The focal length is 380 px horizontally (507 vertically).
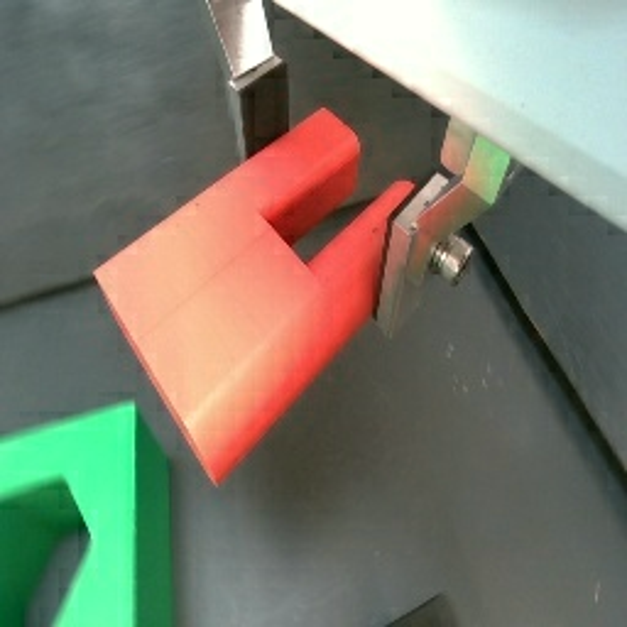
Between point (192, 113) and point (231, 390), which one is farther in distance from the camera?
point (192, 113)

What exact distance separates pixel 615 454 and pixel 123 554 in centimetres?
24.0

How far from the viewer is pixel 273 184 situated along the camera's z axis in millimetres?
141

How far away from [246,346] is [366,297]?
45mm

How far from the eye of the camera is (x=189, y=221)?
0.432 feet

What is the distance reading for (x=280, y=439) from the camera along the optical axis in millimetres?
219

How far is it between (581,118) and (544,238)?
0.218 meters

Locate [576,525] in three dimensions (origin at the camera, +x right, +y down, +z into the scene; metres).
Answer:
(0.139, 0.082, 0.194)

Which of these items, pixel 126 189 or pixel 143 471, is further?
pixel 126 189

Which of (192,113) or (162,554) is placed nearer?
(162,554)

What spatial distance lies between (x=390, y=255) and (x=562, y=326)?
0.172m

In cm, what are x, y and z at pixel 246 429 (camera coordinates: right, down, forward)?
(-1.7, 2.5, 11.1)

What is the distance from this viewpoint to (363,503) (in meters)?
0.202

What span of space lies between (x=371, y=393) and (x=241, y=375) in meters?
0.139

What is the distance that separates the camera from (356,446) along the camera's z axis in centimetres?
21.6

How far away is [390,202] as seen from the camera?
13.9cm

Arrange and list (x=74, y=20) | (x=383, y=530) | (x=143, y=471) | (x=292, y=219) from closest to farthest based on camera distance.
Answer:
(x=292, y=219)
(x=143, y=471)
(x=383, y=530)
(x=74, y=20)

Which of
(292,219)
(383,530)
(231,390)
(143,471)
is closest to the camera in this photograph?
(231,390)

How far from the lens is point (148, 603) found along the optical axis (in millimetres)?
152

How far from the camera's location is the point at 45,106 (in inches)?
9.79

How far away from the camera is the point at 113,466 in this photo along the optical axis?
0.163 meters

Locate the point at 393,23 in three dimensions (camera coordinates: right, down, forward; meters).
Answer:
(0.017, -0.043, 0.075)

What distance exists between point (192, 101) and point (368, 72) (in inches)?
5.10
